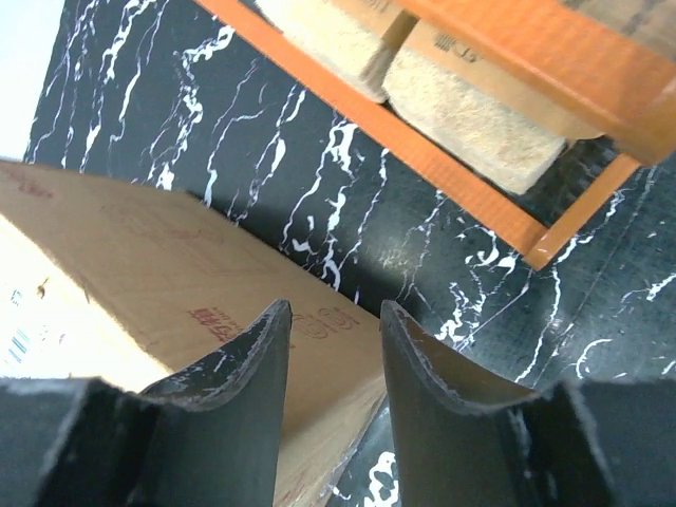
[request] How far does the camera sit from the spot at x=106, y=349?
[reply] around 0.145 meters
[request] what is distance between the spot at x=505, y=301 and the spot at x=319, y=255
[reply] around 0.139 meters
[request] Compute the norm of the vector from the spot at x=585, y=284 to the spot at x=106, y=349.
[reply] around 0.251 meters
